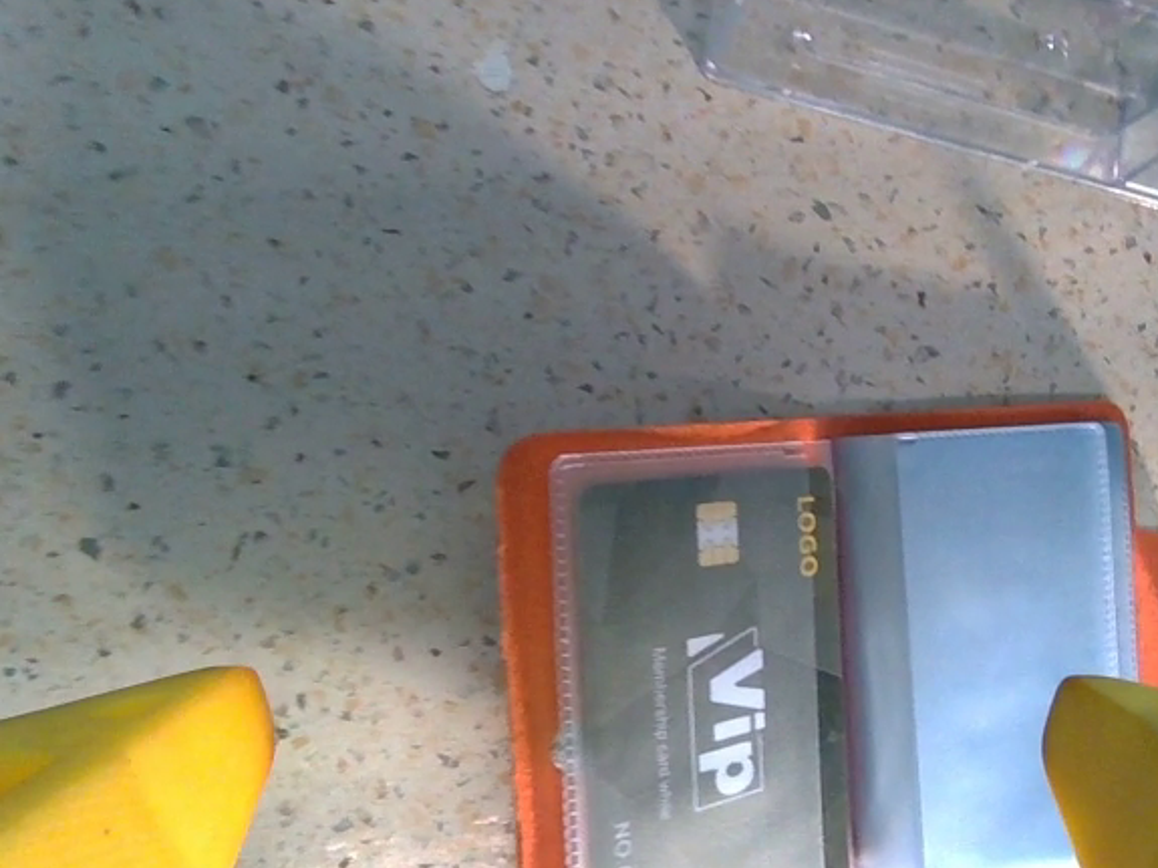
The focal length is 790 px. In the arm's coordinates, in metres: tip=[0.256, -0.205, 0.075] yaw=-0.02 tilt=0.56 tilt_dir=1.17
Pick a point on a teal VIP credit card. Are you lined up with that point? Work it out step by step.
Teal VIP credit card: pixel (709, 709)
Where the gripper would land: (600, 640)
Offset right in the image ≈ 0.019 m
Offset up in the image ≈ -0.014 m
Image right, in the arm's axes = (cos(yaw), sin(yaw)) = (cos(-0.02), sin(-0.02)) = (1.000, -0.020)
Image up, in the arm's axes = (-sin(yaw), cos(yaw)) = (0.020, 1.000)
Move = offset right * image right + offset up * image up = 0.019 * (1.000, -0.020) + (-0.014) * (0.020, 1.000) = (0.019, -0.014) m
New position = tip + move = (0.256, -0.205) + (0.019, -0.014) = (0.275, -0.219) m
Length of the move = sqrt(0.019^2 + (-0.014)^2) = 0.024 m
Lined up (within 0.02 m)? 0.024 >= 0.02, so no
